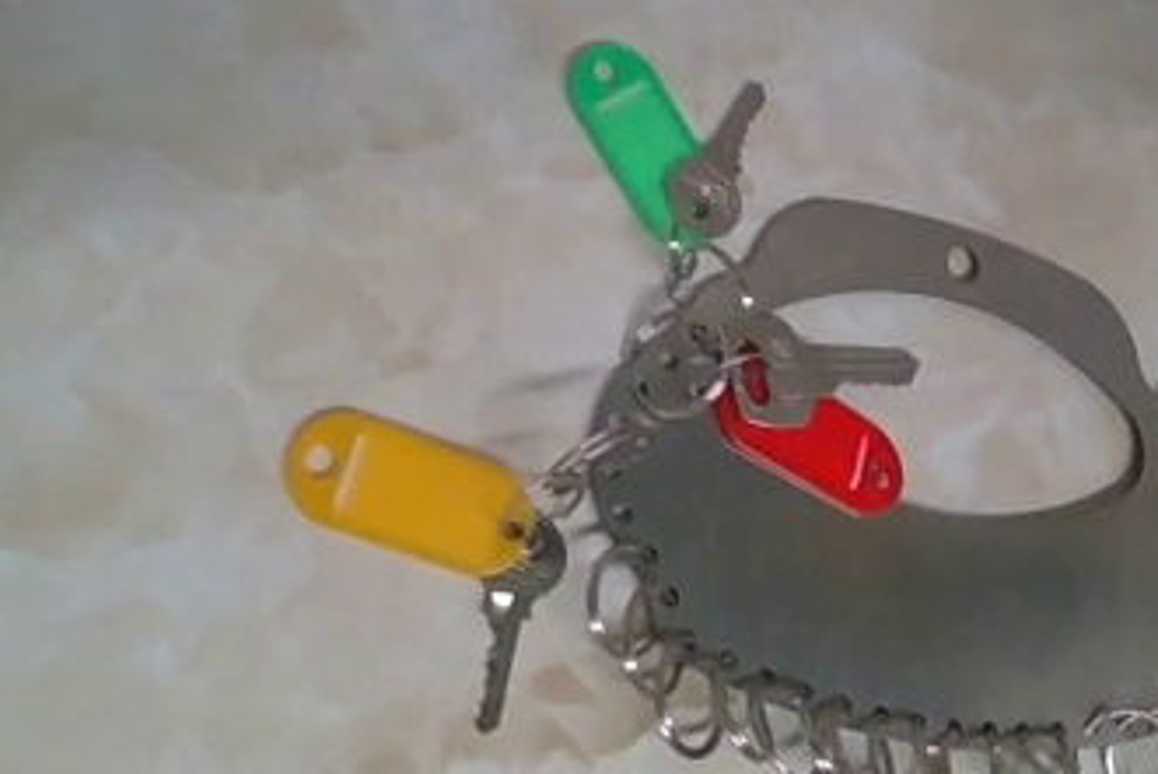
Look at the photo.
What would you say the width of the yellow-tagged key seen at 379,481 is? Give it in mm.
Something like 22 mm.
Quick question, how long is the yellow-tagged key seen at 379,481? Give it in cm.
I'd say 4.9 cm.
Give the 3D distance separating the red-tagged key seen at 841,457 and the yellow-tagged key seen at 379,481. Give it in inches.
roughly 4.0 in
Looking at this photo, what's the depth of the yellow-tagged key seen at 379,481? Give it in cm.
Looks like 26.1 cm.
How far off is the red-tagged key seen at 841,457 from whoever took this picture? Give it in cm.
30.4 cm from the camera.
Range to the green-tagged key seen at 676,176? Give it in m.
Its depth is about 0.302 m.
